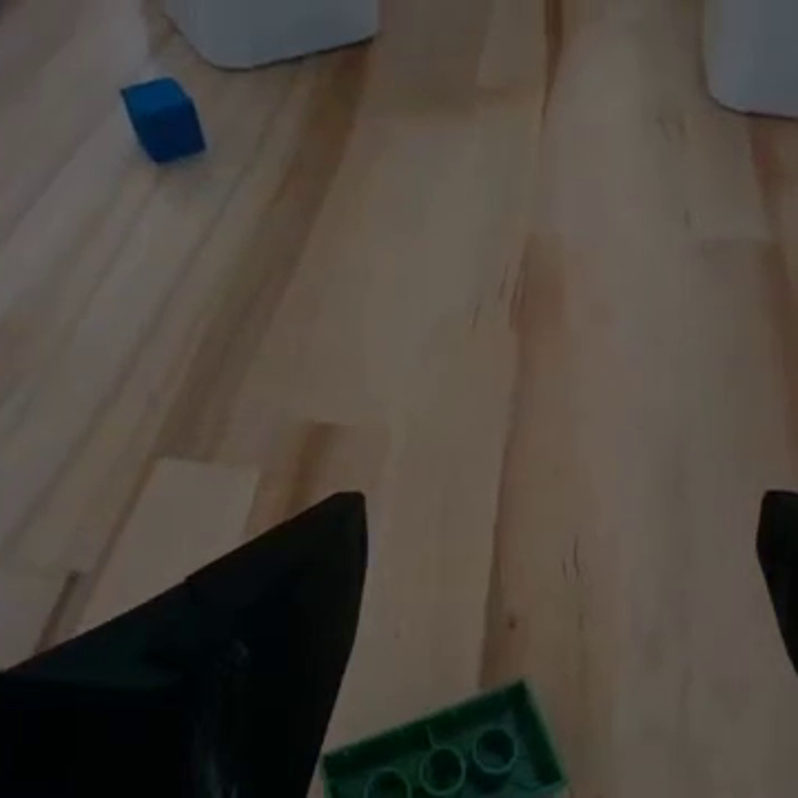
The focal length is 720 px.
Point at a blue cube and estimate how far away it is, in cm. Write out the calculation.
Position in the image: (165, 118)
Opposite edges: (134, 129), (197, 108)
Apparent span = sqrt((197 - 134)^2 + (129 - 108)^2) = 66 px
True span ≈ 3.4 cm
Depth = focal length * true span / apparent span = 720 * 3.4 / 66 = 37.1 cm
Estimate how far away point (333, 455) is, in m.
0.288
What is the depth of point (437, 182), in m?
0.402
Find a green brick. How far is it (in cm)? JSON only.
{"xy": [448, 745], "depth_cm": 20.3}
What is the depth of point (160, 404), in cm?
29.6
